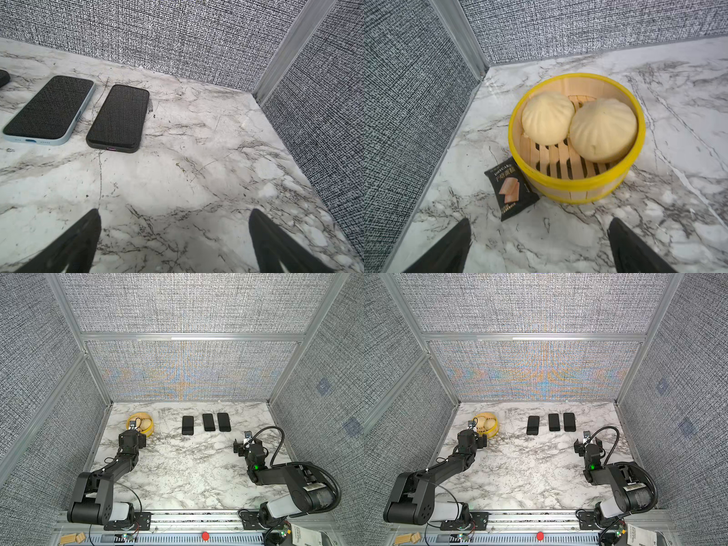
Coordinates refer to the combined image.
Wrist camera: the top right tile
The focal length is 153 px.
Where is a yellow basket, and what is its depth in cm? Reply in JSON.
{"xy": [573, 186], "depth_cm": 14.7}
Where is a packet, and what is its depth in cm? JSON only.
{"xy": [512, 188], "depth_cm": 20.4}
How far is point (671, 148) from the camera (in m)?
0.205
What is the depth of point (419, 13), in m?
0.316
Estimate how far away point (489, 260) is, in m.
0.185
